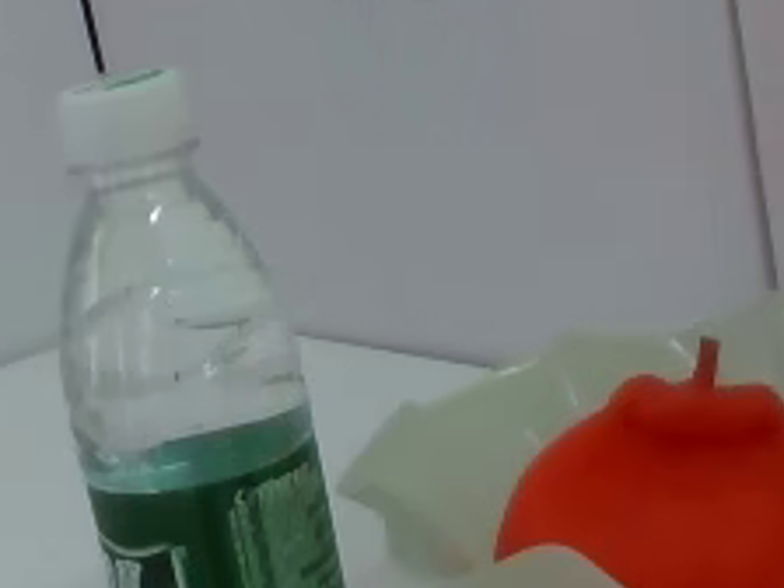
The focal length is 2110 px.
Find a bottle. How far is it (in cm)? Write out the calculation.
Location: (180, 358)
Edge pixels: (78, 451), (307, 403)
Size in the image = sqrt((307 - 78)^2 + (451 - 403)^2) = 234 px
Actual size ≈ 5.8 cm
Depth = focal length * actual size / size in the image = 2110 * 5.8 / 234 = 52.3 cm
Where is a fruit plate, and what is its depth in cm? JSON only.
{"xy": [435, 474], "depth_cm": 59.2}
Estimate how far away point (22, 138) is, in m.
1.005
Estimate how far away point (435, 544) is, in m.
0.529
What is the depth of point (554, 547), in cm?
47.3
